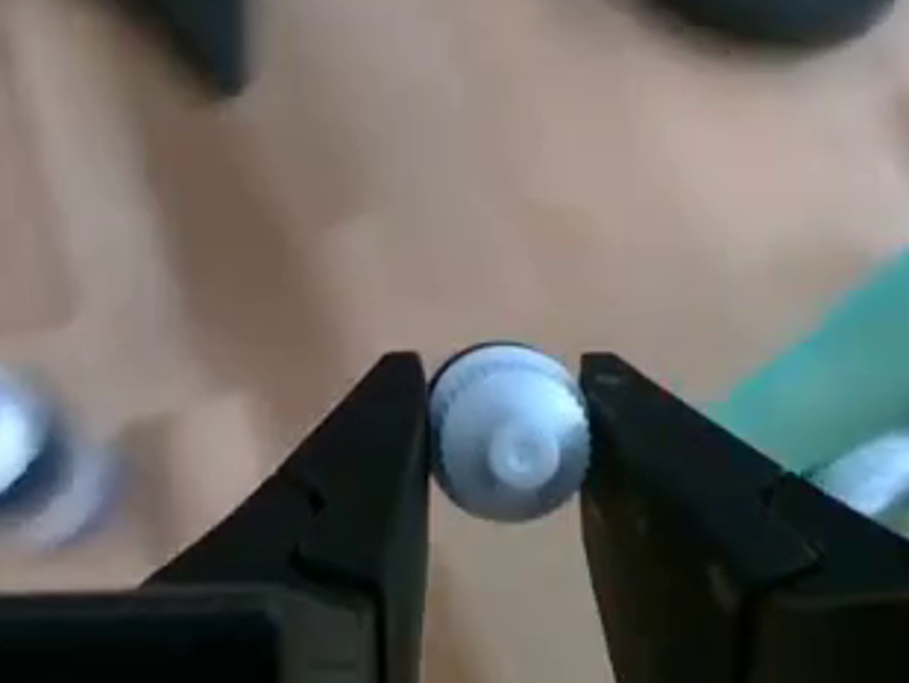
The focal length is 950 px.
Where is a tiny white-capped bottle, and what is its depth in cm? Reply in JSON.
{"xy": [508, 429], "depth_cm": 8.9}
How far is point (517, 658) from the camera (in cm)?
28.8
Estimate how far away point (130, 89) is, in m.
0.349
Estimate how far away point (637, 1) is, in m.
0.387
